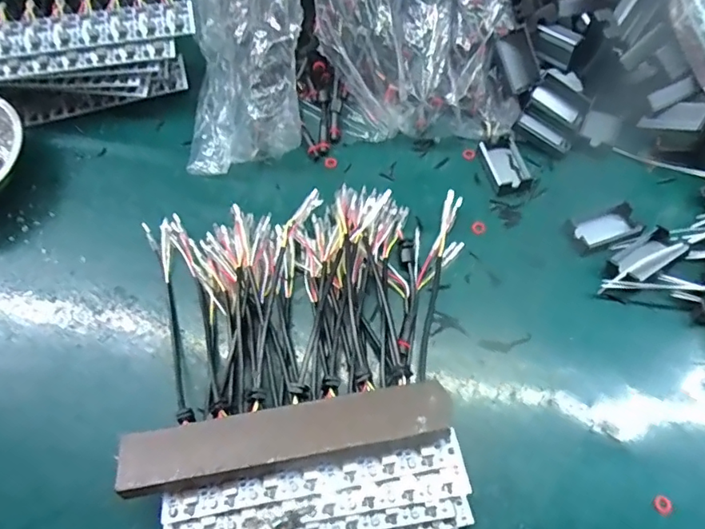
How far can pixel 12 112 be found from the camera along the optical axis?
1.459ft

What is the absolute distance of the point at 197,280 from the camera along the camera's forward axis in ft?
1.351

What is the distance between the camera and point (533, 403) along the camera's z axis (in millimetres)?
370

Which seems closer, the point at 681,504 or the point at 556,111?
the point at 681,504

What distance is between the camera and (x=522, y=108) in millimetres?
476

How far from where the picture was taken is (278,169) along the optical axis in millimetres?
473

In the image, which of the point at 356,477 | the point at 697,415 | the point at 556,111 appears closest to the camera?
the point at 356,477

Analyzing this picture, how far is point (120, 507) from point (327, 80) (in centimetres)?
38.6

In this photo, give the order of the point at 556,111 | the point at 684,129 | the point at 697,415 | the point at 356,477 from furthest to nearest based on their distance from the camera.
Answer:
1. the point at 556,111
2. the point at 684,129
3. the point at 697,415
4. the point at 356,477

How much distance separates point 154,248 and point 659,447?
1.288 ft

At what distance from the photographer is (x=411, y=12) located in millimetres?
440

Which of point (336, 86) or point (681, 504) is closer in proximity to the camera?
point (681, 504)

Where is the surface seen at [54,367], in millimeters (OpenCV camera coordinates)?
(-219, 76, 387)

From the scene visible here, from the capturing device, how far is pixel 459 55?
0.457m

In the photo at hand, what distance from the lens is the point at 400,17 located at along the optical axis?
0.433 m

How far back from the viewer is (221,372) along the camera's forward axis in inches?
14.70

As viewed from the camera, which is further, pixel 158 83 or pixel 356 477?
pixel 158 83

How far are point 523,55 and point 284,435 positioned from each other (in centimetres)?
36.8

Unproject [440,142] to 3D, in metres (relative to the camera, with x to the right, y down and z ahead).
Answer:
(0.080, -0.110, 0.482)

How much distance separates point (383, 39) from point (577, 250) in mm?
229

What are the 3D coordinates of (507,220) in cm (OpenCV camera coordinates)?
(12.9, -3.7, 44.3)

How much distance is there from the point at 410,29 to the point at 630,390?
0.327 meters

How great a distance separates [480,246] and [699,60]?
0.724ft
